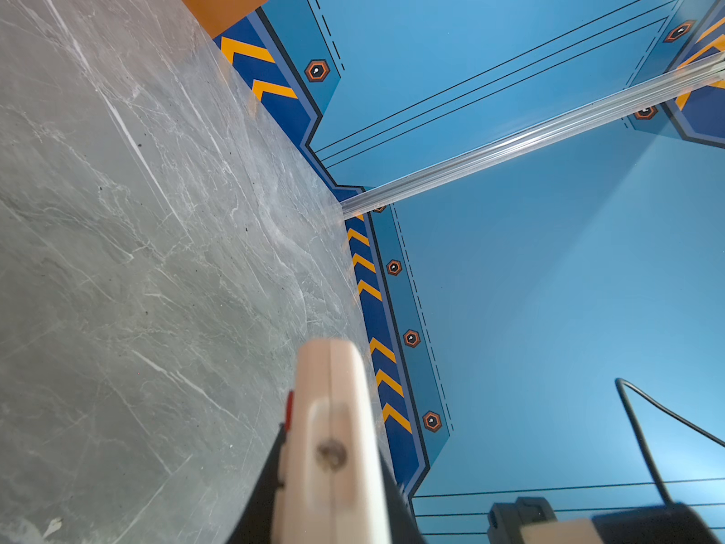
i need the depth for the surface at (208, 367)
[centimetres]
Around 26.3 centimetres.
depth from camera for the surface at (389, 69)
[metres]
About 0.591 metres from the camera.
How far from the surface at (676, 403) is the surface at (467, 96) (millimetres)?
About 732 millimetres.
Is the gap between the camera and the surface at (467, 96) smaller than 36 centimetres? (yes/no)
no
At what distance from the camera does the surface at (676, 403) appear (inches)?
I'd say 27.9 inches.
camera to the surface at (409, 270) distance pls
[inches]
It's about 35.9 inches away.
